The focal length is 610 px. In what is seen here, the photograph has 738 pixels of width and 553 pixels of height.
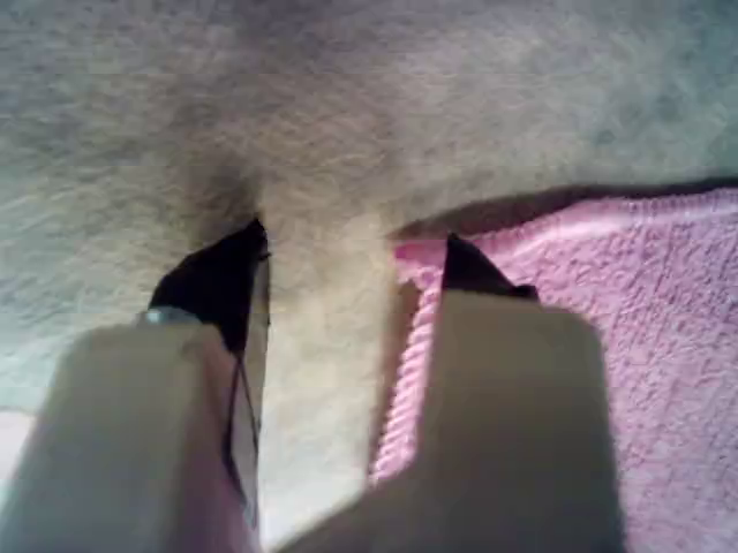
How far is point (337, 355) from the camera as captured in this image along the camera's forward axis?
93mm

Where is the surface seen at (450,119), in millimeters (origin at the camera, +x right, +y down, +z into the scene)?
(14, -22, 79)

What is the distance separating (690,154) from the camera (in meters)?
0.10

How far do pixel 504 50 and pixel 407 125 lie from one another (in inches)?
0.62

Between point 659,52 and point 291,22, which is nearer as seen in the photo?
point 291,22

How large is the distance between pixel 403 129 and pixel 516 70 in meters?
0.02

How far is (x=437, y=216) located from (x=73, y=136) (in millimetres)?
48

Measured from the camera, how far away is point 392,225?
0.276 ft

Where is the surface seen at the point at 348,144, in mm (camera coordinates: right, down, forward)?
(1, -17, 74)

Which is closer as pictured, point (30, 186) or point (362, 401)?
point (30, 186)

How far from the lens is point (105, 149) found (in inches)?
2.47

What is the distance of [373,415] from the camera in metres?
0.10

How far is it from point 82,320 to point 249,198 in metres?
0.03

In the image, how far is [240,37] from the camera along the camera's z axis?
0.205 ft

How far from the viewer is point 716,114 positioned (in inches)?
3.96

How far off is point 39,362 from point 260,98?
4.1 cm

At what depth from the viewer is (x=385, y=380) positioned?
0.10 m

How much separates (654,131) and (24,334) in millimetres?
96

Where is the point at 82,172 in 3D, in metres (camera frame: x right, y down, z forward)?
(-0.027, -0.012, 0.063)

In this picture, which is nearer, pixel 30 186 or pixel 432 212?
pixel 30 186

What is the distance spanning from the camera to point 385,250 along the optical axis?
8.6 cm
